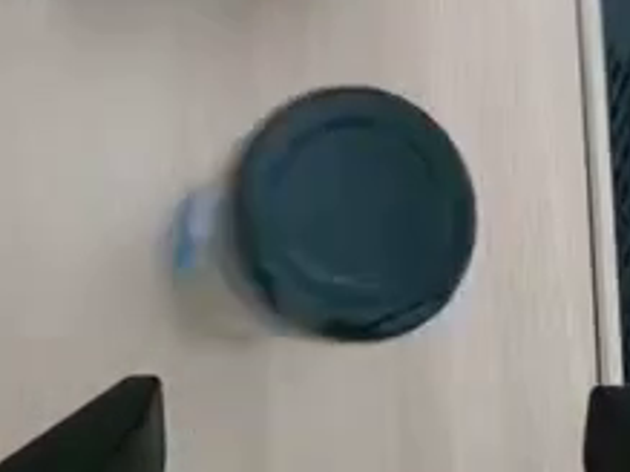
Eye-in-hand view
Can you see whether the point at (x=90, y=335) or the point at (x=401, y=177) is farther from the camera? Answer in a sentence.
The point at (x=90, y=335) is the farther one.
How far away from the viewer does the point at (x=145, y=191) sit? Tell me briefly.
About 0.255 metres from the camera.
Give me the range from the camera to the point at (x=516, y=280). Answer in a sentence.
It's roughly 0.284 metres from the lens.
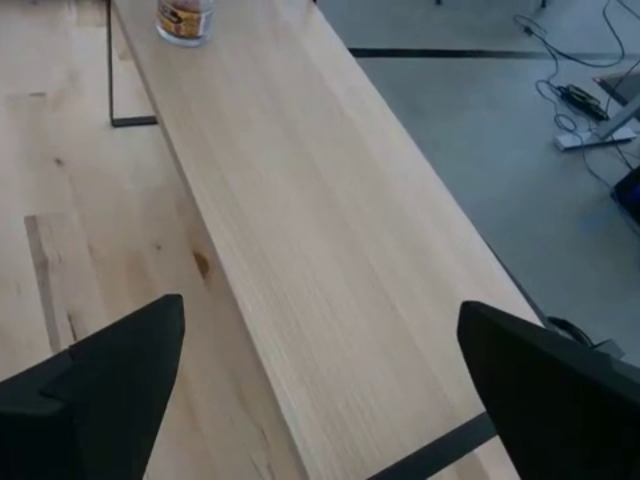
Can you see whether the point at (x=68, y=283) or the point at (x=51, y=408) is farther from the camera? Answer in a sentence.
The point at (x=68, y=283) is the farther one.
How far away from the viewer does the point at (x=358, y=168) sit? Tell me briefly.
About 0.327 metres from the camera.
Give me the range from the camera to the point at (x=399, y=60). Answer in a sentence.
It's roughly 2.261 metres from the lens.
